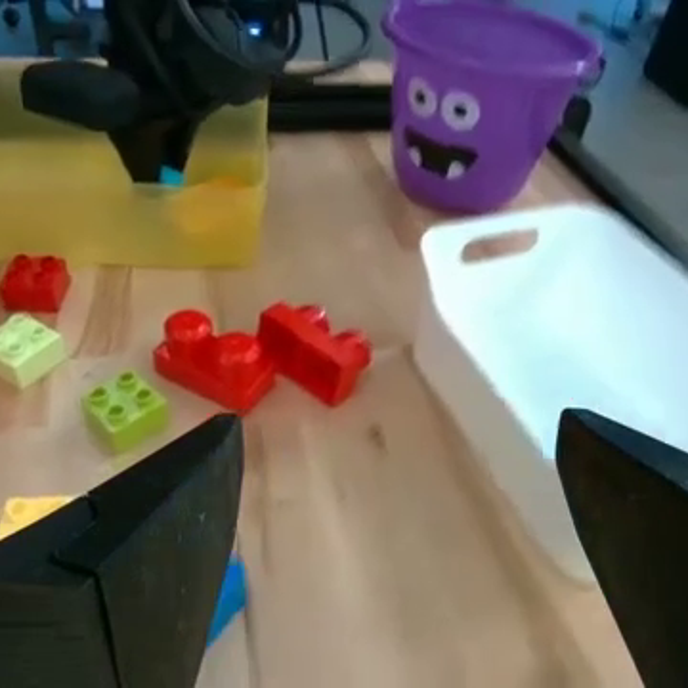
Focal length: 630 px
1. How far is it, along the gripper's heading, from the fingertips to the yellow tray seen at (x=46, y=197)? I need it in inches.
approximately 11.5 in
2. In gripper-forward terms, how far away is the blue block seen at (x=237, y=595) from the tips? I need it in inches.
approximately 4.1 in
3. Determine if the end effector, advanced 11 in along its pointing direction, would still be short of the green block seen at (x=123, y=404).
no
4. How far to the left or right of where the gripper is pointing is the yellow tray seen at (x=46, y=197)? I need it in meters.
left by 0.203 m
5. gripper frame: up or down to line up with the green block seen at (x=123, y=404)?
down
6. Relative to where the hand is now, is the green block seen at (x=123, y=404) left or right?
left
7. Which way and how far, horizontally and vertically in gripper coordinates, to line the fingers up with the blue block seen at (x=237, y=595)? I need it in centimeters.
left by 5.9 cm, then down by 13.0 cm
